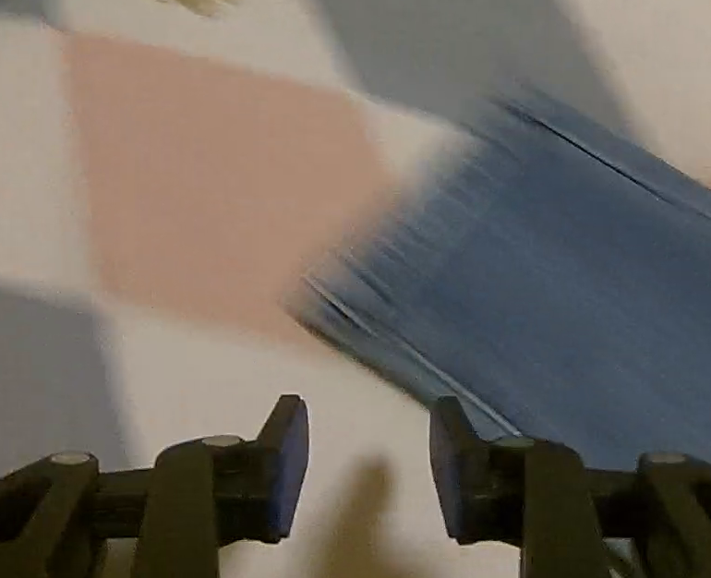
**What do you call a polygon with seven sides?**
A heptagon

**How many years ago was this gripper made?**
Can't tell from the photo

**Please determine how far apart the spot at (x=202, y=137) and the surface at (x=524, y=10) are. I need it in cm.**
16.0 cm

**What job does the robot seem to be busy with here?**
Handling a piece of blue denim

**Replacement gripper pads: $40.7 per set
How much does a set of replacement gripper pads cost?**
A set of replacement gripper pads costs $40.7.

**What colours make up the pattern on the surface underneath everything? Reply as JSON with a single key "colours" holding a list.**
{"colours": ["white", "pink", "grey"]}

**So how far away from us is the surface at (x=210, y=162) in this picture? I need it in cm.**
26.2 cm

